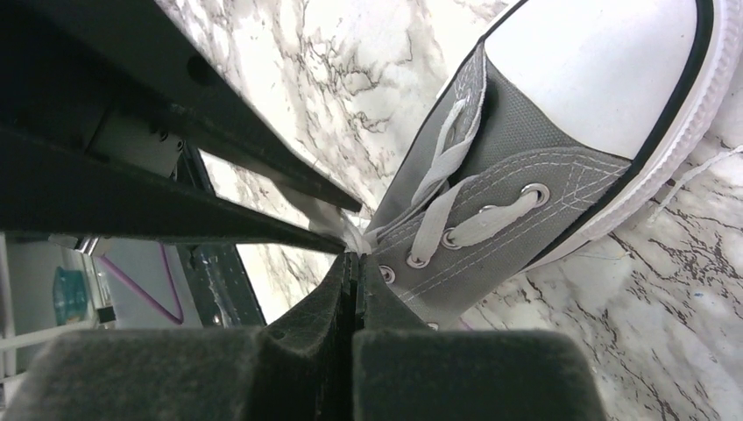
Vertical direction in the photo, the top metal eyelet @ (x=537, y=188) to the shoe @ (x=566, y=123): up.
With respect to the fingertips, the top metal eyelet @ (x=537, y=188) shows up on the right side of the frame.
In the image, the sideways direction away from the shoe @ (x=566, y=123) for the gripper is left.
